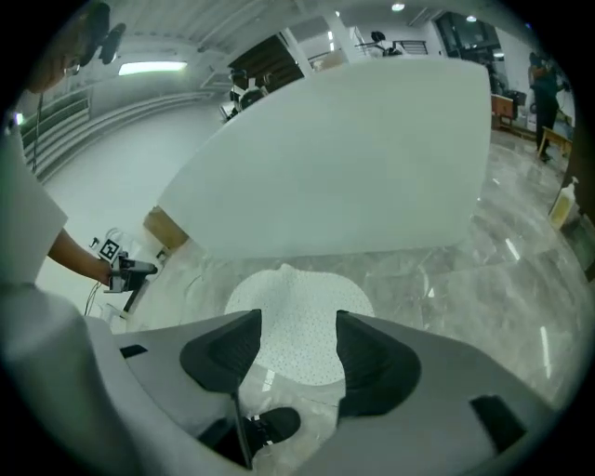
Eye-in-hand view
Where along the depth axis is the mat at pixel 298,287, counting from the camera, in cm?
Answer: The depth is 58.3 centimeters.
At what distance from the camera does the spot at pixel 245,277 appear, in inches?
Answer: Roughly 30.8 inches.
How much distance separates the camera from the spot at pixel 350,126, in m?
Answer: Around 0.303 meters.
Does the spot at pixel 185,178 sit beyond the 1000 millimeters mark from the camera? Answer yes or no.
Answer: No
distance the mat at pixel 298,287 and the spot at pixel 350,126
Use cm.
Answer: My estimate is 59.4 centimeters.
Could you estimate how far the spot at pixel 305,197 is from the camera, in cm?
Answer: Maybe 49.3 centimeters.
